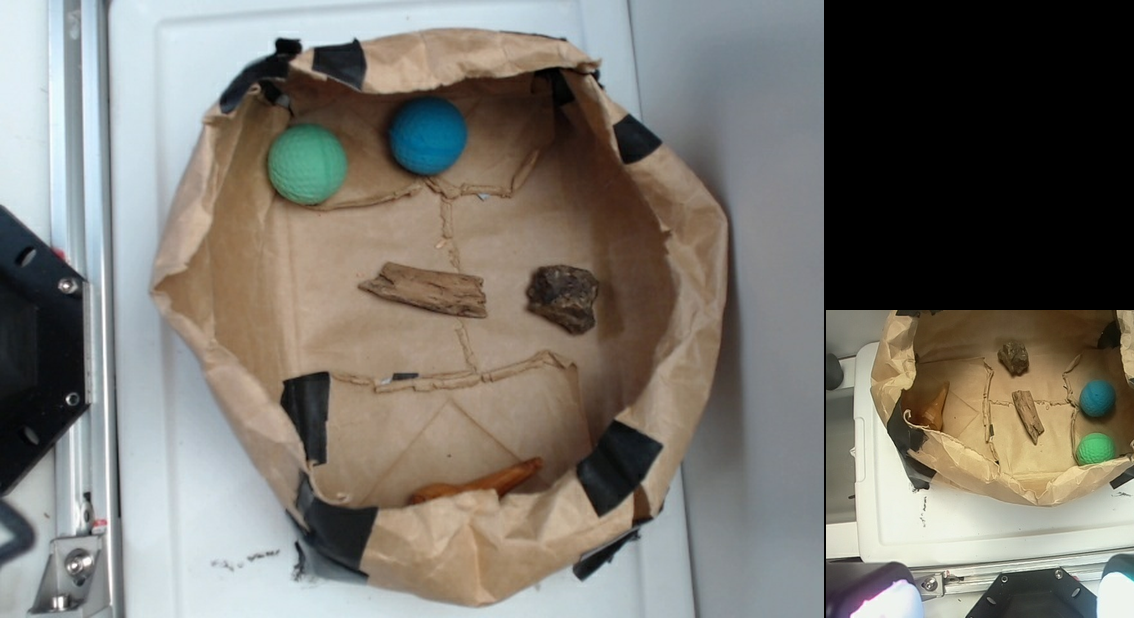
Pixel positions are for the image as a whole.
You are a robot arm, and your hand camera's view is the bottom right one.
**Question:** For my lab report, what is the width of the blue ball @ (1097, 399)?
**Answer:** 1.5 inches

